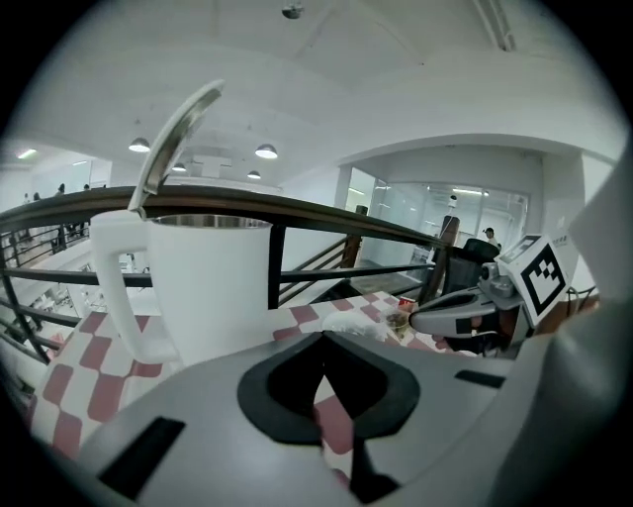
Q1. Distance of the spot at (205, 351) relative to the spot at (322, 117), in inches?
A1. 161.4 in

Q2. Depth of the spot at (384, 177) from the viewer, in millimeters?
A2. 3543 mm

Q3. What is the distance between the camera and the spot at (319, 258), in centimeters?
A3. 232.3 cm

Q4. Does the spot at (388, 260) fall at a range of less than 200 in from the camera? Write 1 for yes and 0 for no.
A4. 1

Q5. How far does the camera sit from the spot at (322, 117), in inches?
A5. 104.2 in

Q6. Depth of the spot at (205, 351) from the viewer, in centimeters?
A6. 12.0 cm

